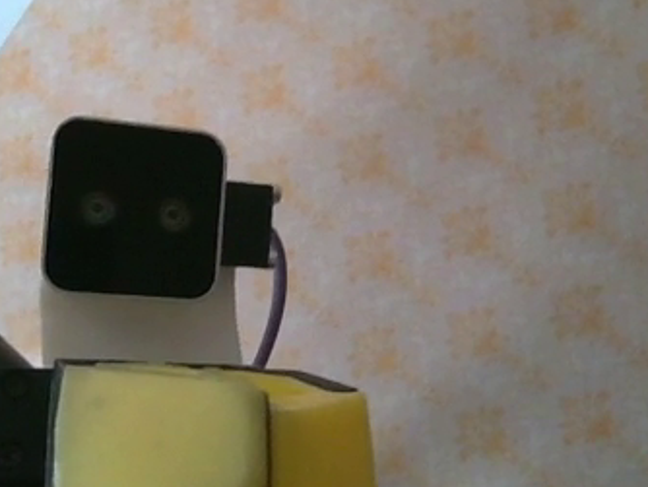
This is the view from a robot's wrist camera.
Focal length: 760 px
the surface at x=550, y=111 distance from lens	72.3 cm
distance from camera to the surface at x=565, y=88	72.3 cm
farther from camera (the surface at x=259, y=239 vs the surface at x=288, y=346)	the surface at x=288, y=346
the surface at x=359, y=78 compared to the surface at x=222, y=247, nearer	the surface at x=222, y=247
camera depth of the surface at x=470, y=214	72.7 cm
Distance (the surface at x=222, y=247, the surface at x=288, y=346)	56.0 cm
